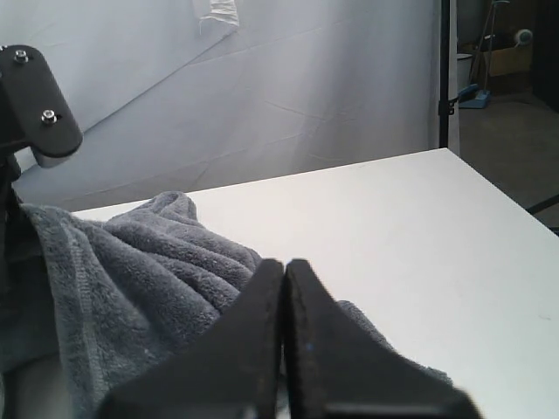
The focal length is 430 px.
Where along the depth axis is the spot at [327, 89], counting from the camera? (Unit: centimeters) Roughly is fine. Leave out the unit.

101

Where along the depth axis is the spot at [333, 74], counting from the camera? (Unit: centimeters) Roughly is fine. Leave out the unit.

99

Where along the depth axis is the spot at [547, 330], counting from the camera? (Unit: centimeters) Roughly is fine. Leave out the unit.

33

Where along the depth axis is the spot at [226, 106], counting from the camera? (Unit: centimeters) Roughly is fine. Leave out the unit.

100

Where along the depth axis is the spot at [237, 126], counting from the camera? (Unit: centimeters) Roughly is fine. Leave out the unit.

102

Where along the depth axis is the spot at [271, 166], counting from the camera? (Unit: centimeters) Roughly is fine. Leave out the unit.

106

